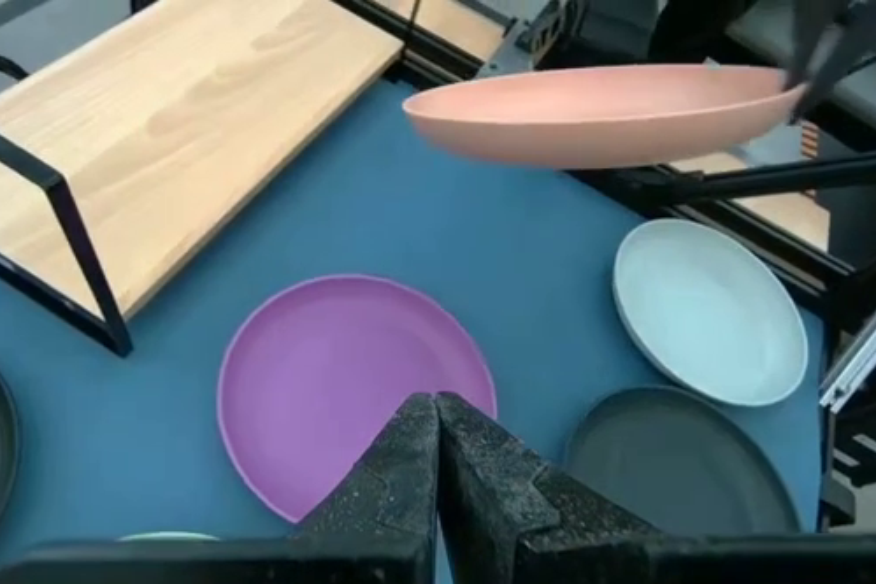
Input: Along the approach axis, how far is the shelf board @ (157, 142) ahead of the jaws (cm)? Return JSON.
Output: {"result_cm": 35.8}
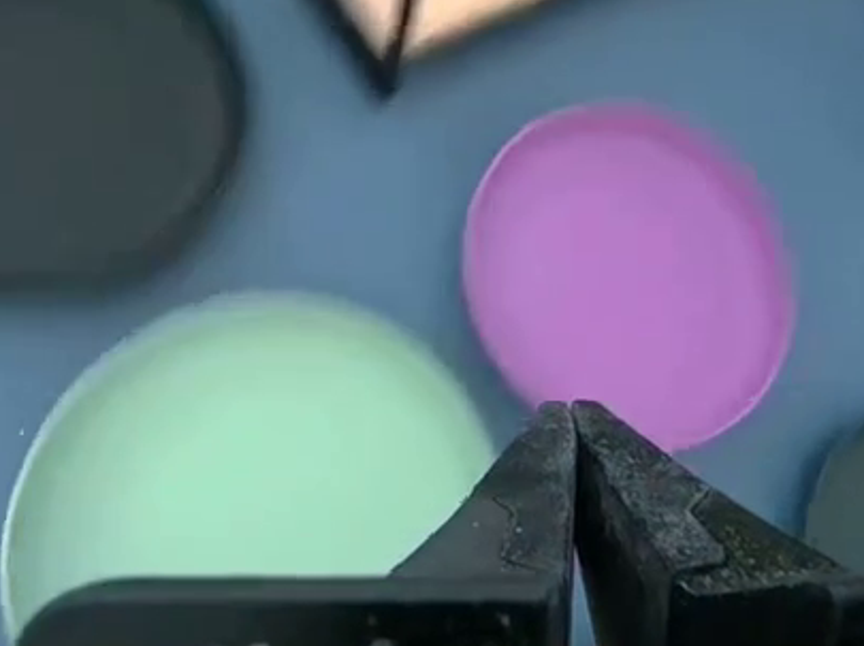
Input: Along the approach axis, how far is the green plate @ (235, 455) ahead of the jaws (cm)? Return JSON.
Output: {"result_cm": 16.7}
